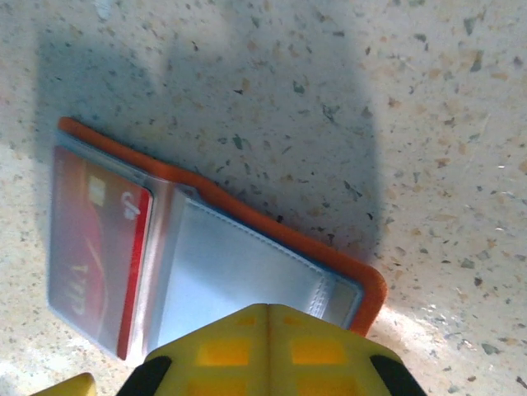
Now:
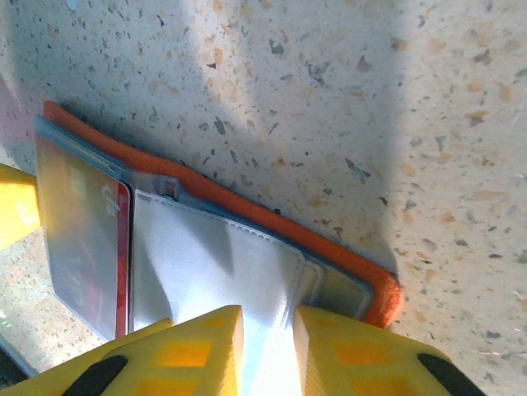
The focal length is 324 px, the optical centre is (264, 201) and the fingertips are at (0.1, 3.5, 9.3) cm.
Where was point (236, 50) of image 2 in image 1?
[263, 83]
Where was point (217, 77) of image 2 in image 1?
[242, 101]
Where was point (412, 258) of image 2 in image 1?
[386, 261]
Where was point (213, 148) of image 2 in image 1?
[229, 159]
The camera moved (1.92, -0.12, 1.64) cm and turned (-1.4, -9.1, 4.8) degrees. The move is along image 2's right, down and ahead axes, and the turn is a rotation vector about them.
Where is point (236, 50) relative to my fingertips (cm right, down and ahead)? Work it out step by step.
In image 1: (263, 83)
Lens distortion: small
Corrected for the turn = (263, 83) rotated by (1.4, 9.1, -4.8) degrees = (305, 71)
Parallax in x = 305 - 236 = 69 px
Pixels from centre = 305 - 264 = 41 px
Depth = (focal length * move right - pixels from centre * move ahead) / parallax = (324 * 1.92 - 41 * 1.64) / 69 = (622.08 - 67.24) / 69 = 554.84 / 69 = 8.0 cm
Right of the camera = (x - centre x) * depth / focal length = (236 - 264) * 8.0 / 324 = -0.7 cm
Down from the camera = (y - centre y) * depth / focal length = (50 - 201) * 8.0 / 324 = -3.7 cm
From the fingertips = (right, down, depth) - fingertips = (-0.7, -3.7, 8.0) - (0.1, 3.5, 9.3) = (-0.8, -7.2, -1.3) cm
Between the fingers? no
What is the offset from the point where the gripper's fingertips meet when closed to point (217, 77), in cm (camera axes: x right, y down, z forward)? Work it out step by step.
In image 1: (242, 101)
Lens distortion: small
Corrected for the turn = (242, 101) rotated by (1.4, 9.1, -4.8) degrees = (285, 92)
Parallax in x = 285 - 217 = 68 px
Pixels from centre = 285 - 264 = 21 px
Depth = (focal length * move right - pixels from centre * move ahead) / parallax = (324 * 1.92 - 21 * 1.64) / 68 = (622.08 - 34.44) / 68 = 587.64 / 68 = 8.6 cm
Right of the camera = (x - centre x) * depth / focal length = (217 - 264) * 8.6 / 324 = -1.2 cm
Down from the camera = (y - centre y) * depth / focal length = (77 - 201) * 8.6 / 324 = -3.3 cm
From the fingertips = (right, down, depth) - fingertips = (-1.2, -3.3, 8.6) - (0.1, 3.5, 9.3) = (-1.3, -6.8, -0.7) cm
Between the fingers? no
